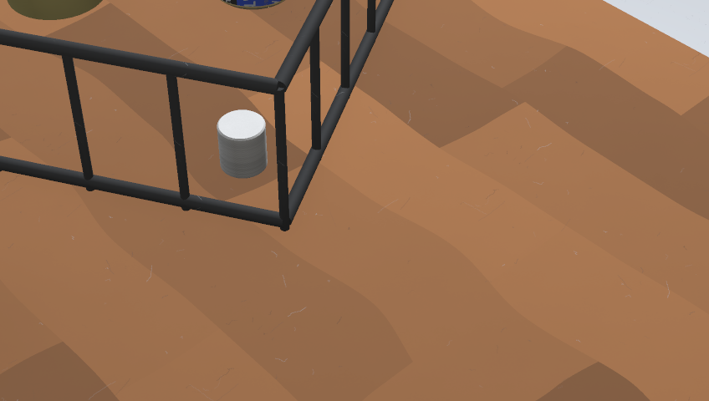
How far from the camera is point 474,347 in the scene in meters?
0.57

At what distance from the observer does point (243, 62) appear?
2.342 feet

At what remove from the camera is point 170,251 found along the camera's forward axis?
607 millimetres

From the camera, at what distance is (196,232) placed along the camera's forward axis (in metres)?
0.62

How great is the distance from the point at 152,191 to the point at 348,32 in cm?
12.9

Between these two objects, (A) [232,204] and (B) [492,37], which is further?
(B) [492,37]

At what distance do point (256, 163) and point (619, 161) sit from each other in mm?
182

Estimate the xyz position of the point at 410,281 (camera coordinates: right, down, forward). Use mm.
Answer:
(26, 37, 594)

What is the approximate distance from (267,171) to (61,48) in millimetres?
124

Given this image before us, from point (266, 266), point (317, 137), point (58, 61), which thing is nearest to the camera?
point (266, 266)

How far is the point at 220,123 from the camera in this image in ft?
2.08

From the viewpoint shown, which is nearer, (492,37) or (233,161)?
(233,161)

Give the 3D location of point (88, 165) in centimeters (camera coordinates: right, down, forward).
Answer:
(-12.8, -1.7, 62.6)

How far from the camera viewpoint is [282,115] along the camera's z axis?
57.0cm

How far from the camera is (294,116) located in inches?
26.78

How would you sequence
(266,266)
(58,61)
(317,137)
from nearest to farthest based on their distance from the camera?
1. (266,266)
2. (317,137)
3. (58,61)

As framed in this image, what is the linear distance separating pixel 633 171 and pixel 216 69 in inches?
8.68

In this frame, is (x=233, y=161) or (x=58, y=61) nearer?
(x=233, y=161)

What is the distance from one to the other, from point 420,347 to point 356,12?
0.25m

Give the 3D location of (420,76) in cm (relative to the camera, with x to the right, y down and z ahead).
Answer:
(3.6, -6.7, 70.6)

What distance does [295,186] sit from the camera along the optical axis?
62.9cm

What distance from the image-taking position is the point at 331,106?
67.4 centimetres

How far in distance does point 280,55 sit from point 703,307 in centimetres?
27.1
